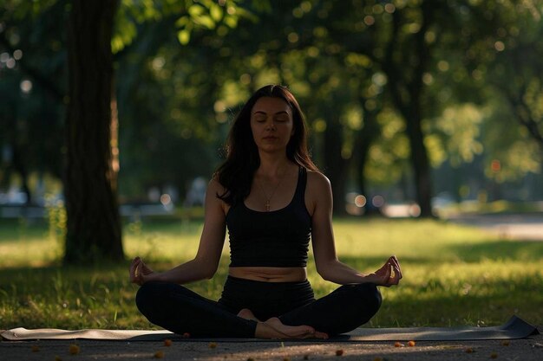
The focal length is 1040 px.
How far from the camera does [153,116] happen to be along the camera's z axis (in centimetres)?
3869

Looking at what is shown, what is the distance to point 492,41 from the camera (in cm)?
3412

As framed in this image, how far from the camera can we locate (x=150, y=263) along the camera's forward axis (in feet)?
48.7

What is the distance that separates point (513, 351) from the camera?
19.7 feet

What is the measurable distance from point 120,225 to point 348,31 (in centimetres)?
2044

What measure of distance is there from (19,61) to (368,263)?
70.0ft

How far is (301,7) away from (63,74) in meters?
8.59

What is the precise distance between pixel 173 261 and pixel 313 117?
2425 centimetres

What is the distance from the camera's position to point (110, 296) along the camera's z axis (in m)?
10.2

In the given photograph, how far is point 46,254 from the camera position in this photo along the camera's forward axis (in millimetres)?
16109

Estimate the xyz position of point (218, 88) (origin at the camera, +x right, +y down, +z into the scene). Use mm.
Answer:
(-1835, -3163, 35719)

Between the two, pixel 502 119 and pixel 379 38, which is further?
pixel 502 119

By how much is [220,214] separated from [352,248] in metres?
14.8

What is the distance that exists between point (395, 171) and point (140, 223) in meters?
50.0

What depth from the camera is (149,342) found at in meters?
6.40

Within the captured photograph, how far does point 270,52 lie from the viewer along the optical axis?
32.9 meters

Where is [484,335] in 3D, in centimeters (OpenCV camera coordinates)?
(138, 100, 671)

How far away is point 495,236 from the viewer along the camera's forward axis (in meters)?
28.6

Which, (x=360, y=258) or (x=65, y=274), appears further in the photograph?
(x=360, y=258)

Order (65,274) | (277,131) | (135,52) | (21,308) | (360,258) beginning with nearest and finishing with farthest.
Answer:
1. (277,131)
2. (21,308)
3. (65,274)
4. (360,258)
5. (135,52)

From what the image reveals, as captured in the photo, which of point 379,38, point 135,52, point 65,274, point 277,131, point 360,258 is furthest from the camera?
point 379,38

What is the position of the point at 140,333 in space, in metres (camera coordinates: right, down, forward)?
(-0.86, 1.01, 6.83)

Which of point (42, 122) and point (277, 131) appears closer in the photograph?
point (277, 131)
